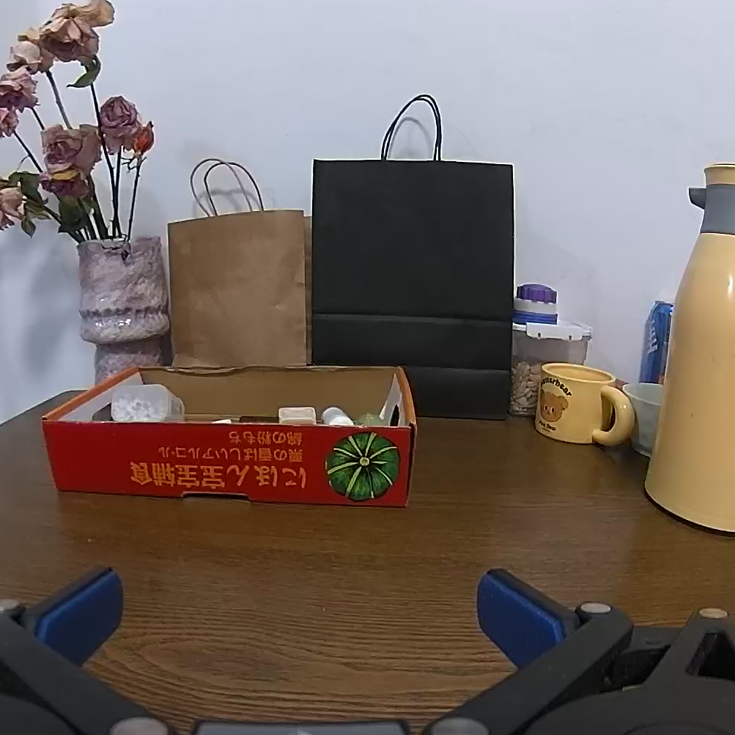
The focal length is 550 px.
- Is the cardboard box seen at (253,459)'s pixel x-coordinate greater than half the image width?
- no
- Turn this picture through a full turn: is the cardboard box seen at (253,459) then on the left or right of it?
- left
